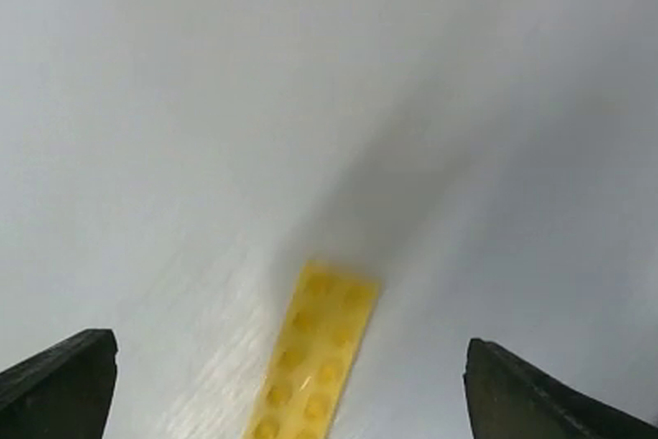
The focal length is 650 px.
With respect to the fingers, the yellow lego near <329, 313> is located on the right.
Measured along the approach axis, the fingertips are short of the yellow lego near <329, 313> by 6.7 centimetres.
